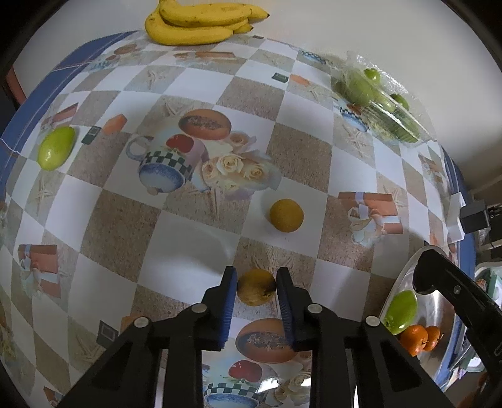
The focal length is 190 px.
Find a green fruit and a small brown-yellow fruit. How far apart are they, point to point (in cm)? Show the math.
Green fruit: pixel (401, 310), depth ≈ 12.6 cm
Small brown-yellow fruit: pixel (286, 214), depth ≈ 13.8 cm
Gap in the image plane ≈ 14.5 cm
Depth gap = 13.8 − 12.6 = 1.2 cm
Total distance = √(gap in the image plane² + depth gap²) = √(14.5² + 1.2²) = 14.5 cm
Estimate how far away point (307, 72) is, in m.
0.228
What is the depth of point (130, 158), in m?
0.143
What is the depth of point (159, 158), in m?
0.149
